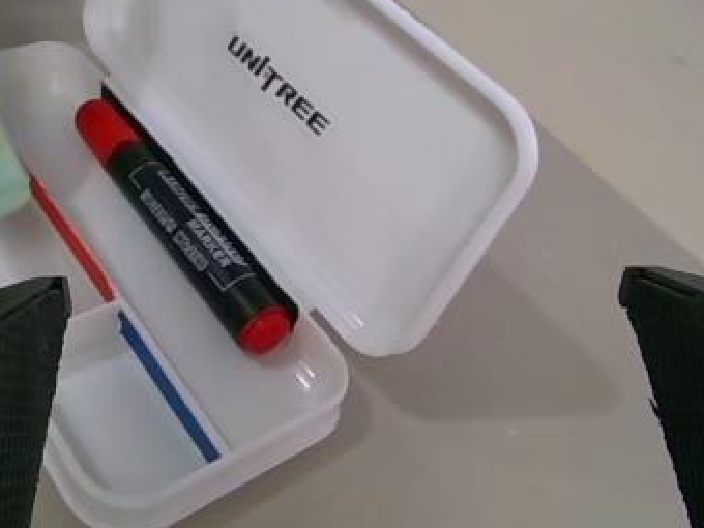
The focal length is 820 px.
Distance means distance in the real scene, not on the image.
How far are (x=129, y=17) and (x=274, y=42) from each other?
78mm

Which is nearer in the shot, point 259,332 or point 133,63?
point 259,332

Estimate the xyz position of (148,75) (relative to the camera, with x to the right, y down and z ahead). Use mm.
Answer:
(-81, -75, 318)

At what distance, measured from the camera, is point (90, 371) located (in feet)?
0.83

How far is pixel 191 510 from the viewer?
22.6 cm

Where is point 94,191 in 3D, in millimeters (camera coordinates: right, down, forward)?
(-98, -28, 306)

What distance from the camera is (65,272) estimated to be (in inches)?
10.79

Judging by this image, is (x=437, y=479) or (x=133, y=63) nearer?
(x=437, y=479)

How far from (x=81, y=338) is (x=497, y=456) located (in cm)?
13.4

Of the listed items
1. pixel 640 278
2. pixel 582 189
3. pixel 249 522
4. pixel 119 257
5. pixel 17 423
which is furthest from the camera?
pixel 582 189

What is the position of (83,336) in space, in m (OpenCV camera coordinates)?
(-0.083, 0.023, 0.250)

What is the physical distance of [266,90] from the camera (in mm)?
280

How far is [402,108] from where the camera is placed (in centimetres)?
24.3

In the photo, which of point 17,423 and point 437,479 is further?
point 437,479

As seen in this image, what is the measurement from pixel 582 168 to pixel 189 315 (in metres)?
0.21

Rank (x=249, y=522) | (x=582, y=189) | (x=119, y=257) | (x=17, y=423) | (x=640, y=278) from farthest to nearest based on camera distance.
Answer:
(x=582, y=189) > (x=119, y=257) > (x=249, y=522) > (x=640, y=278) > (x=17, y=423)

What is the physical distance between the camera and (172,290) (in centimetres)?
28.1

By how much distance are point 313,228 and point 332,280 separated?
18 millimetres

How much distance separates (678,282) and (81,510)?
0.17 m

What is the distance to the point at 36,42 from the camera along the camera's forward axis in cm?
36.2

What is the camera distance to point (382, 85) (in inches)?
9.72

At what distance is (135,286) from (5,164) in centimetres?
6.0

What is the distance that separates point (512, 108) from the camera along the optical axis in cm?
21.6
